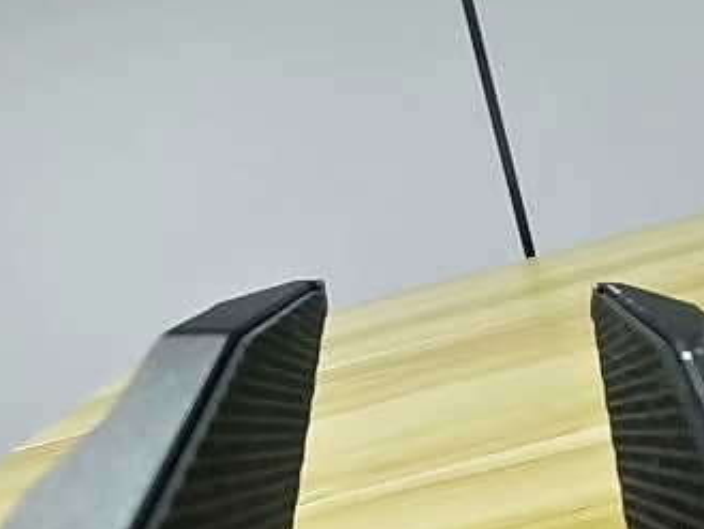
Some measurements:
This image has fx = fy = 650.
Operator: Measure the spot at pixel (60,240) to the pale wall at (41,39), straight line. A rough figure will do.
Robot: 49 centimetres
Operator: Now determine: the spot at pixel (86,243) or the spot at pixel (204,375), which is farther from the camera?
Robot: the spot at pixel (86,243)
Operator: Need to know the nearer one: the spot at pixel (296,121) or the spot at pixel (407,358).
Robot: the spot at pixel (407,358)
